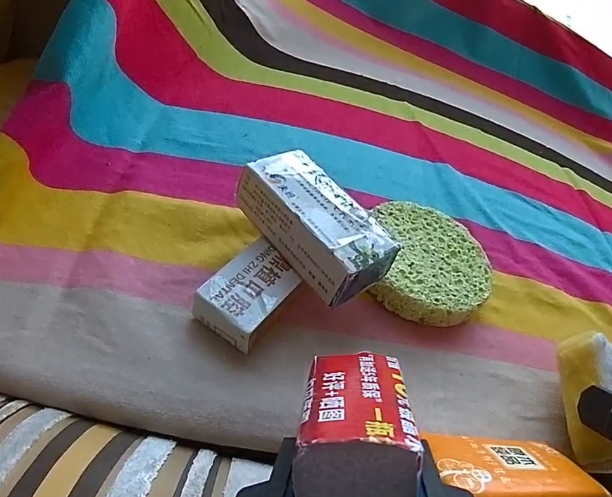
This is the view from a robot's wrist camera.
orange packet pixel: x=521, y=484
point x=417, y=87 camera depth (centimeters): 44.6
